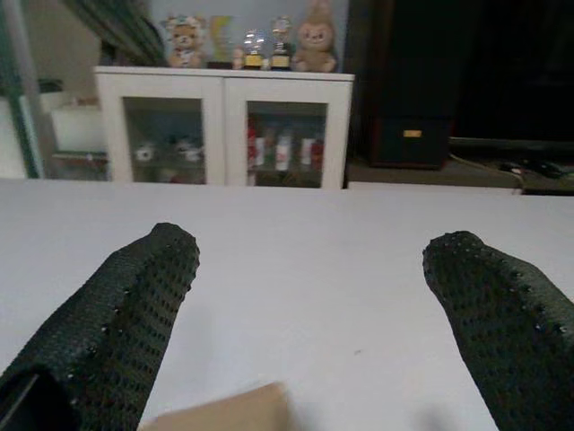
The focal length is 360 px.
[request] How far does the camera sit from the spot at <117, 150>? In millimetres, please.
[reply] That's 1066 millimetres.
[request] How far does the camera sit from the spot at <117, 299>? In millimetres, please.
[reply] That's 66 millimetres.
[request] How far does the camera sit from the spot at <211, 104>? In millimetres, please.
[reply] That's 1021 millimetres.
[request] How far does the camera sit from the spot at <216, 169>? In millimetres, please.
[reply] That's 1090 millimetres.
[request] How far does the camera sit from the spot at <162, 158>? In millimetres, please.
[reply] That's 1089 millimetres.
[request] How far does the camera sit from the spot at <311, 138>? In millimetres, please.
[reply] That's 1063 millimetres.
